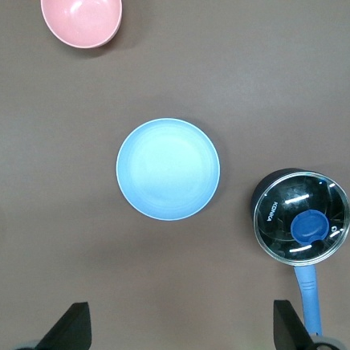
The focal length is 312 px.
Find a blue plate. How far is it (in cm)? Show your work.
Location: (168, 168)
Opposite edges: (116, 169), (220, 169)
Span in pixels = 220 - 116 = 104 px
True span: about 20.0 cm
Depth = focal length * true span / span in pixels = 312 * 20.0 / 104 = 60.0 cm
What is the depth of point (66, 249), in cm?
65.6
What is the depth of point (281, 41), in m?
0.564
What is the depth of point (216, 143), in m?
0.607
